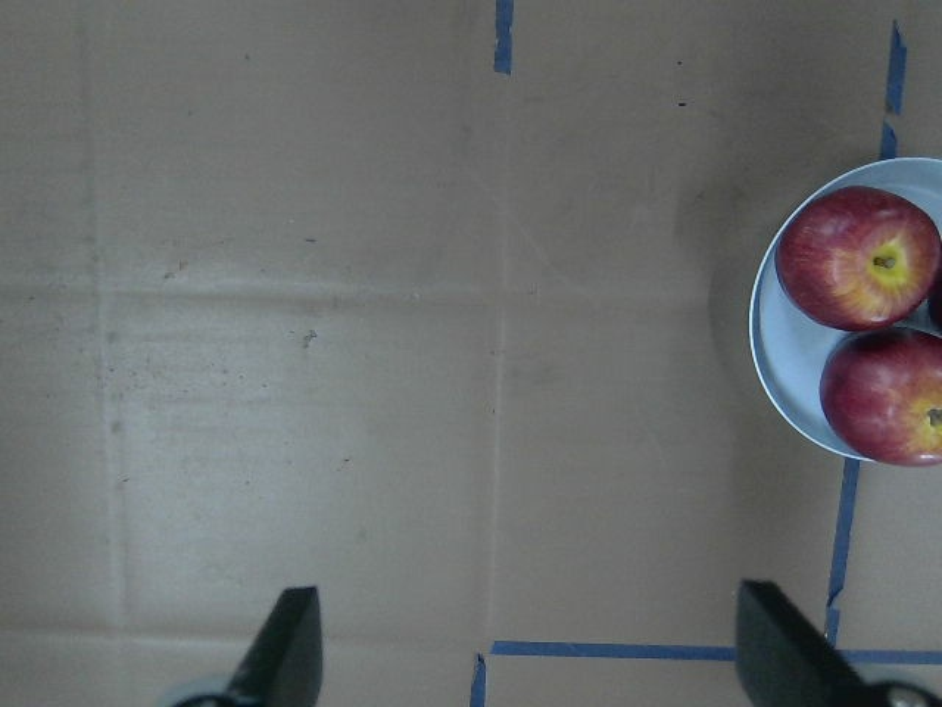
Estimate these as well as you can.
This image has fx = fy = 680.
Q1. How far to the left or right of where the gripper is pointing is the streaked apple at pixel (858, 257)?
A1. That's 7.3 inches to the right.

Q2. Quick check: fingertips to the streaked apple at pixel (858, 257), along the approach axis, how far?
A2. Approximately 8.1 inches.

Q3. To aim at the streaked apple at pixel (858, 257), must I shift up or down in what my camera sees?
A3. Needs to go up.

